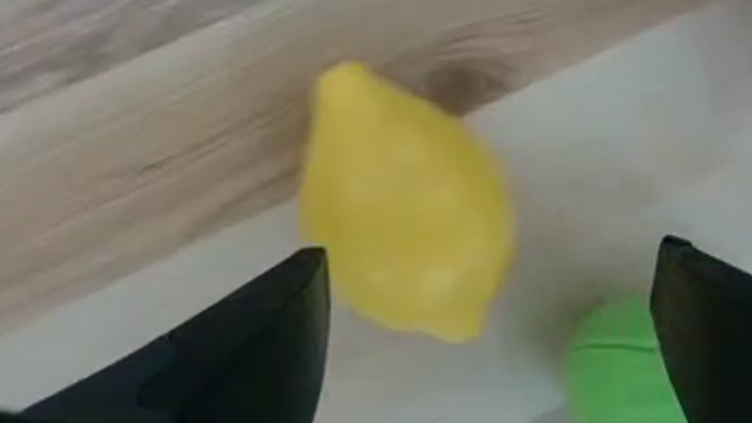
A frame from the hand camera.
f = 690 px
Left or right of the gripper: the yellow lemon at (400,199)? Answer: left
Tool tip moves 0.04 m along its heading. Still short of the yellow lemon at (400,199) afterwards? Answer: No.
